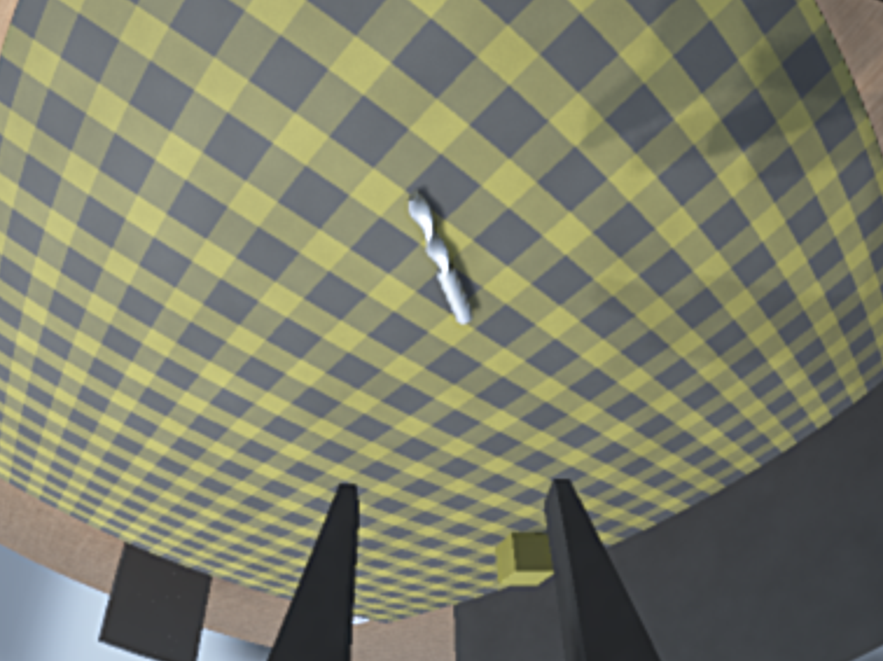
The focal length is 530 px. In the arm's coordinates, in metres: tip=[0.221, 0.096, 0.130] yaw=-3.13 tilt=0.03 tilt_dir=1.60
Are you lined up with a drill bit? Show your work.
Drill bit: at (442, 258)
Where the gripper would land: (438, 229)
Error right in the picture ≈ 0.002 m
Error up in the picture ≈ -0.010 m
Picture right, in the arm's axes = (cos(yaw), sin(yaw)) = (cos(-3.13), sin(-3.13)) = (-1.000, -0.012)
Picture up, in the arm's axes = (-sin(yaw), cos(yaw)) = (0.012, -1.000)
Move = error right · picture right + error up · picture up = 0.002 · (-1.000, -0.012) + (-0.010) · (0.012, -1.000) = (-0.002, 0.010) m
Target = tip + move = (0.221, 0.096) + (-0.002, 0.010) = (0.219, 0.106) m
Length of the move = √((-0.002)² + 0.010²) = 0.010 m
Lined up (within 0.02 m)? 0.010 < 0.02, so yes
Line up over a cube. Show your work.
Cube: at (524, 559)
Where the gripper would land: (438, 229)
Error right in the picture ≈ 0.080 m
Error up in the picture ≈ -0.313 m
Picture right, in the arm's axes = (cos(yaw), sin(yaw)) = (cos(-3.13), sin(-3.13)) = (-1.000, -0.012)
Picture up, in the arm's axes = (-sin(yaw), cos(yaw)) = (0.012, -1.000)
Move = error right · picture right + error up · picture up = 0.080 · (-1.000, -0.012) + (-0.313) · (0.012, -1.000) = (-0.084, 0.312) m
Target = tip + move = (0.221, 0.096) + (-0.084, 0.312) = (0.137, 0.408) m
Length of the move = √((-0.084)² + 0.312²) = 0.323 m
Lined up before moving (within 0.02 m)? 0.323 ≥ 0.02, so no
